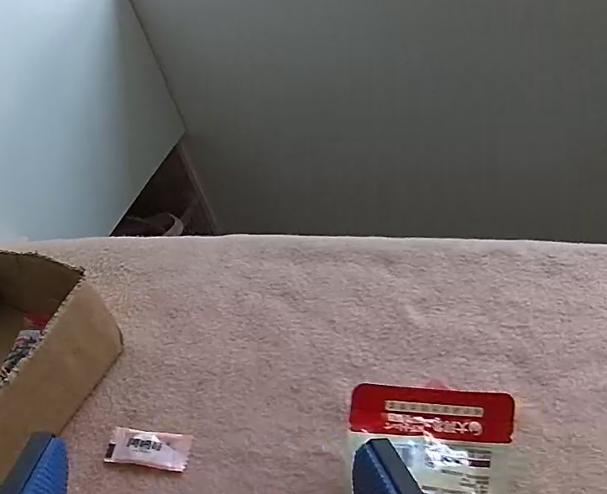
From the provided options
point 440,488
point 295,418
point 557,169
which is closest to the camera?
point 440,488

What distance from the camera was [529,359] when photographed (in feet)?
0.820

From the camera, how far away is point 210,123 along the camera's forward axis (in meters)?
0.823

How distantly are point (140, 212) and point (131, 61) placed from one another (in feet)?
0.906

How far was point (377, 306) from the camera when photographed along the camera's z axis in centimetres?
29.9

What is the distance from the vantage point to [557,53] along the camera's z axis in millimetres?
604

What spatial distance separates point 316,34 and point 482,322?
533 millimetres

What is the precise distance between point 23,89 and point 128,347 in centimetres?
37.9

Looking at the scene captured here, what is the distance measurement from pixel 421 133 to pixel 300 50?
20.8 cm

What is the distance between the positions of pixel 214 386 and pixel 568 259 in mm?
229

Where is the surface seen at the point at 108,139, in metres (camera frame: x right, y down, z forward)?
(-0.259, -0.152, 0.660)

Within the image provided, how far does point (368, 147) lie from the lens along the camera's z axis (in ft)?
2.563

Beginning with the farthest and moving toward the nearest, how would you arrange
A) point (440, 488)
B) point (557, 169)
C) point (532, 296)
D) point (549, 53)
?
point (557, 169)
point (549, 53)
point (532, 296)
point (440, 488)

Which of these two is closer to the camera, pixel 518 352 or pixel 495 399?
pixel 495 399

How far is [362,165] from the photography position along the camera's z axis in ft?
2.646

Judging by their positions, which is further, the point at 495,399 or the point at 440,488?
the point at 495,399

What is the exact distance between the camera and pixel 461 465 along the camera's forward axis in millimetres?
202

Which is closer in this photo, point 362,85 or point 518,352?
point 518,352

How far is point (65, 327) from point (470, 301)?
23.0cm

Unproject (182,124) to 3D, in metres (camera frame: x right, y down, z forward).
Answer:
(-0.197, -0.209, 0.838)

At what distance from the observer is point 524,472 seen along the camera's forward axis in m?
0.206

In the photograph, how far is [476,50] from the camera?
0.636 meters

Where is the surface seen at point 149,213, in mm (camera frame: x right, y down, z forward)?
(-268, -61, 877)
